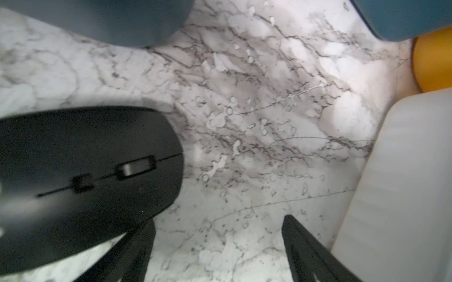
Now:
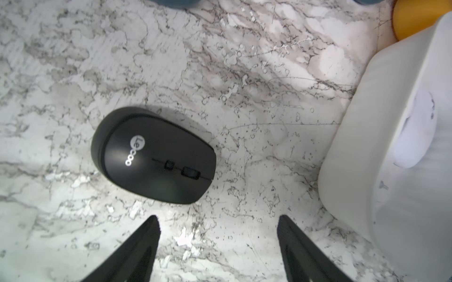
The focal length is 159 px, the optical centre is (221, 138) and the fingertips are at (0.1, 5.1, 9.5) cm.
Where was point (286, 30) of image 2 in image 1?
[294, 75]
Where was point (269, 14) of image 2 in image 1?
[272, 53]
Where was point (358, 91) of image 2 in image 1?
[378, 151]
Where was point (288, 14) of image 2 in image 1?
[298, 52]
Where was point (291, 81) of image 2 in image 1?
[298, 143]
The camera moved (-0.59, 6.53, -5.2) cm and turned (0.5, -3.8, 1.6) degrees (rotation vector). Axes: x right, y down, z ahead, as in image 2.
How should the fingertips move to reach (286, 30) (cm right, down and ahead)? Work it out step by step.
In image 1: (294, 75)
Lens distortion: small, but non-square pixels can throw off triangulation
Estimated depth: about 18.3 cm
Right of the camera: about 7.6 cm
Down from the camera: about -11.6 cm
Offset = (right, down, depth) - fingertips = (7.6, -11.6, 18.3) - (0.1, 5.1, 9.5) = (7.5, -16.7, 8.8) cm
Would the fingertips close on that exact spot? no
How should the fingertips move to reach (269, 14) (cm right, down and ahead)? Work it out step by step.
In image 1: (272, 53)
Lens distortion: small, but non-square pixels can throw off triangulation
Estimated depth: about 17.7 cm
Right of the camera: about 5.4 cm
Down from the camera: about -12.9 cm
Offset = (right, down, depth) - fingertips = (5.4, -12.9, 17.7) - (0.1, 5.1, 9.5) = (5.3, -18.0, 8.2) cm
Would the fingertips close on that exact spot? no
